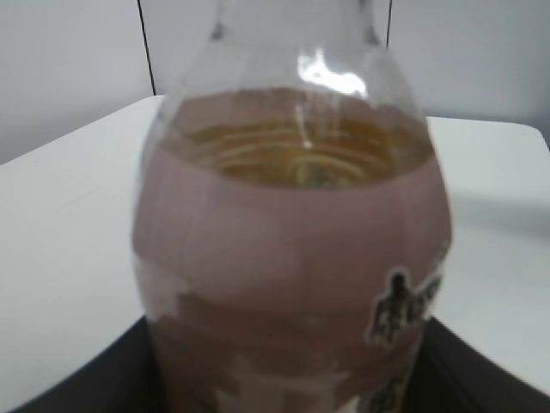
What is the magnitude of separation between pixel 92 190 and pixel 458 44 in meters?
0.407

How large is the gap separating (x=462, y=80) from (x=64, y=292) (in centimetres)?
45.2

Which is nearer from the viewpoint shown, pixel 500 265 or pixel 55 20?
pixel 500 265

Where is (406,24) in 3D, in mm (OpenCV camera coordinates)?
(148, -189, 479)

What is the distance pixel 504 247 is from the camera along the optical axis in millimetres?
281

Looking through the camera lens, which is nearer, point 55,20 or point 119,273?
point 119,273

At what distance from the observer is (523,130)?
0.458 metres

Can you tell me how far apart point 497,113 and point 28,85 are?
1.747 feet

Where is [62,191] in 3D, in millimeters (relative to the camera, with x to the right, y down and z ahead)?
(-177, -1, 354)

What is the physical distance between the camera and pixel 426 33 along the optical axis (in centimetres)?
47.7

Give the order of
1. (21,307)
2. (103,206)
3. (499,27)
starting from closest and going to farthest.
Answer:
(21,307), (103,206), (499,27)

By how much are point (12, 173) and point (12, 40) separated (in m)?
0.167

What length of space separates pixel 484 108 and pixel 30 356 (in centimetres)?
49.2

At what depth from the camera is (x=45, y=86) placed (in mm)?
497

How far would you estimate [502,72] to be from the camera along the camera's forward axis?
468 mm

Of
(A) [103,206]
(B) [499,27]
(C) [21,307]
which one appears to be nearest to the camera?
(C) [21,307]

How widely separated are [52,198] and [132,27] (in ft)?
1.078

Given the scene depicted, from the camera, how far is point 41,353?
208mm

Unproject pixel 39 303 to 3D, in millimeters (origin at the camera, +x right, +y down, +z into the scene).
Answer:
(-131, 62, 238)

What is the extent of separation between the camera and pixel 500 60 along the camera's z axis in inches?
18.21

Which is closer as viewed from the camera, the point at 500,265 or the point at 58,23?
the point at 500,265

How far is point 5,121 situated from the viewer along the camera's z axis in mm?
466

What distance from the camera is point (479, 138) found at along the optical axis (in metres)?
0.441
